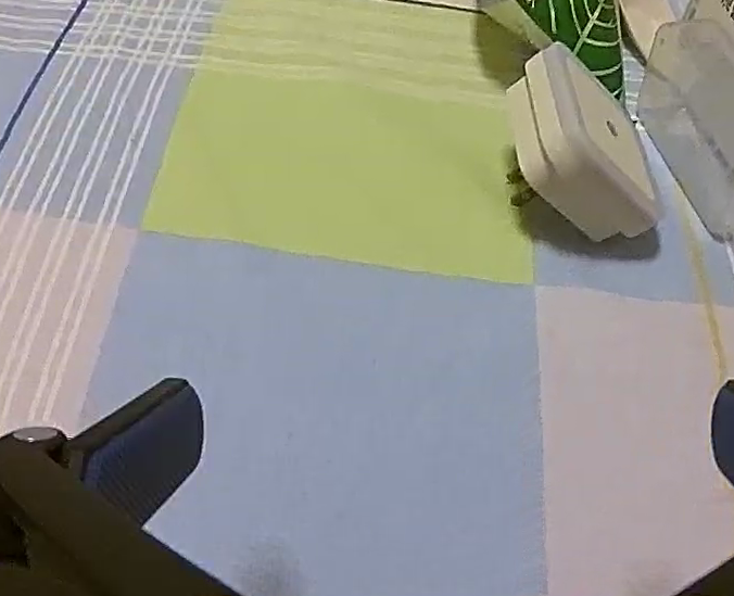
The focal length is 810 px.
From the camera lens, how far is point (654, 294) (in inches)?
11.64

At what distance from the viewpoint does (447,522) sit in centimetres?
24.0

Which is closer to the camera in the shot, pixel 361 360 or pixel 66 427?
pixel 66 427

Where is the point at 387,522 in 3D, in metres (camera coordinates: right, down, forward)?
(0.005, 0.068, 0.239)

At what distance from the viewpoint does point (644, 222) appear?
0.289 metres

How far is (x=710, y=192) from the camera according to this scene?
1.044 feet

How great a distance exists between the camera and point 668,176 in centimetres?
33.5

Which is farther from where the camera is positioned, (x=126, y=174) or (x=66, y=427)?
(x=126, y=174)

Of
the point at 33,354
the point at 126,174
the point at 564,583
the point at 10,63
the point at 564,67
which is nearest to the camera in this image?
the point at 564,583

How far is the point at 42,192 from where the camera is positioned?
0.302 m

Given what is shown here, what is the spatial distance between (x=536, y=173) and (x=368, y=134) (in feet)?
0.286

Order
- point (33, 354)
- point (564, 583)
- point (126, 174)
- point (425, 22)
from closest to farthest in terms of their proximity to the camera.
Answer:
point (564, 583) → point (33, 354) → point (126, 174) → point (425, 22)

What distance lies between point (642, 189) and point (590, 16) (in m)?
0.106

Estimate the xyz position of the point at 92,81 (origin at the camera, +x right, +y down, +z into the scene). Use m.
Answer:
(-0.125, -0.093, 0.340)

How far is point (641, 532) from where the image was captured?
24.0 centimetres

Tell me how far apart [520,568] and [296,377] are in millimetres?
94

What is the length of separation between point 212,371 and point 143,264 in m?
0.052

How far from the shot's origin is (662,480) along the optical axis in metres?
0.251

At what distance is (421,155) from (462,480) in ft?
0.462

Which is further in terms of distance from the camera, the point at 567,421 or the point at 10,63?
the point at 10,63

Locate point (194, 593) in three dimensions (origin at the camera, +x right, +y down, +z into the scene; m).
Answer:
(-0.016, 0.027, 0.069)

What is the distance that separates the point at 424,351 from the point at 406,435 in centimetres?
3.3

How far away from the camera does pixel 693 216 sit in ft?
1.060
